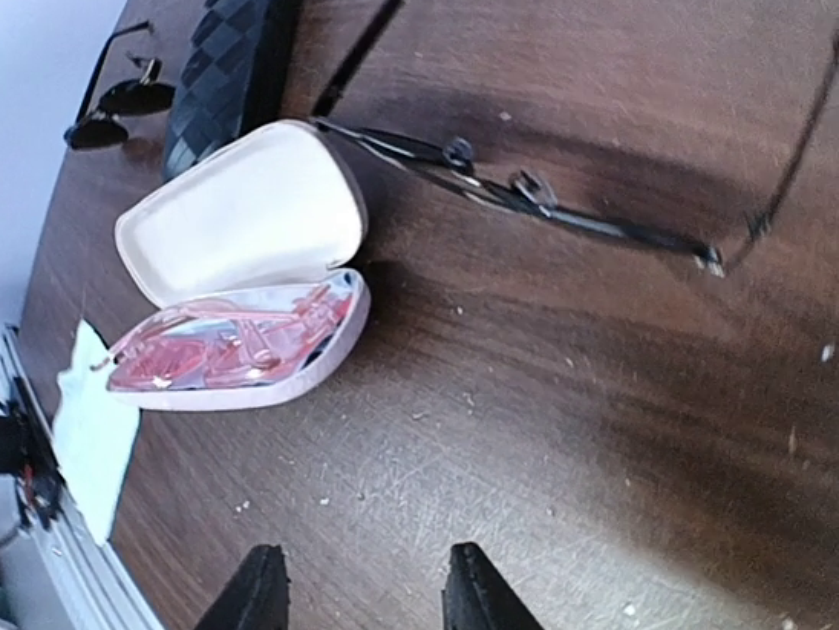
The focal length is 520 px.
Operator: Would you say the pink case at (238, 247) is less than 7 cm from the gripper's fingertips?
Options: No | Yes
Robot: No
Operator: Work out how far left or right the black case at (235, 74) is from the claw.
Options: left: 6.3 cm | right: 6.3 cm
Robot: left: 6.3 cm
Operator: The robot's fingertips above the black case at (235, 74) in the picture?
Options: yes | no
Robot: no
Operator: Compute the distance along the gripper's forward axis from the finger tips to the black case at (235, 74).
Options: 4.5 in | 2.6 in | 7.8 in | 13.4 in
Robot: 7.8 in
